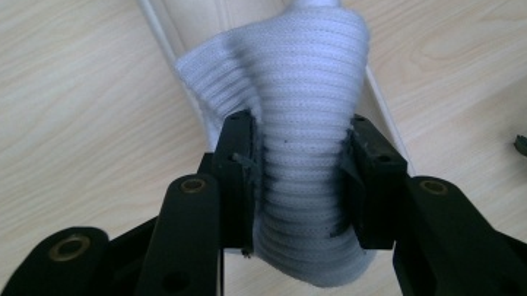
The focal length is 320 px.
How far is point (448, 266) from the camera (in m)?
0.05
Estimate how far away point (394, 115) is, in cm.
29.9
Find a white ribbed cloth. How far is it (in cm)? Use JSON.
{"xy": [279, 67], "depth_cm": 9.5}
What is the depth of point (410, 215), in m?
0.07
